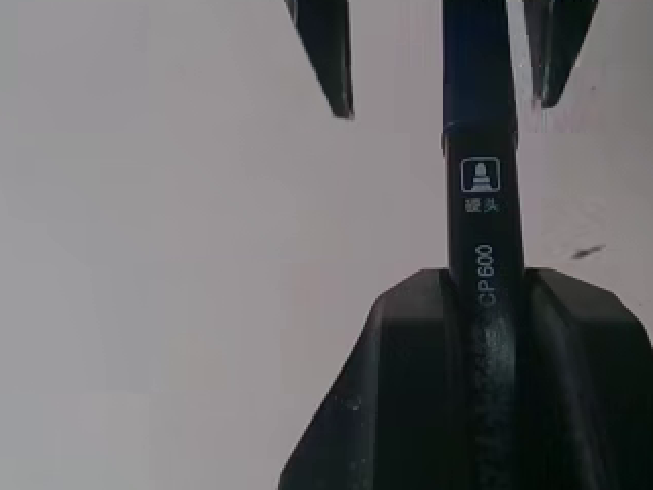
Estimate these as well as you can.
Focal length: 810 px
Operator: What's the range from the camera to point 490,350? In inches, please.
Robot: Point 490,350 sits about 3.4 inches away.
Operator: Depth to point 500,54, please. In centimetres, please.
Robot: 11.2 centimetres from the camera.
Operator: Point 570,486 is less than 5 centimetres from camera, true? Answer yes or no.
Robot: no
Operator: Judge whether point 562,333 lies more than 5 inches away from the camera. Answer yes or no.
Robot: no
